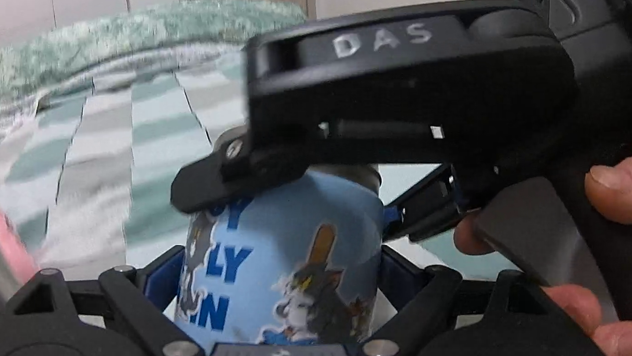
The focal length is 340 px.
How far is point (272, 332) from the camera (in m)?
0.09
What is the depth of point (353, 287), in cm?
10.4
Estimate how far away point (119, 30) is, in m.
0.73
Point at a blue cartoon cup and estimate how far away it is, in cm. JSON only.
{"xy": [282, 266], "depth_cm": 9.8}
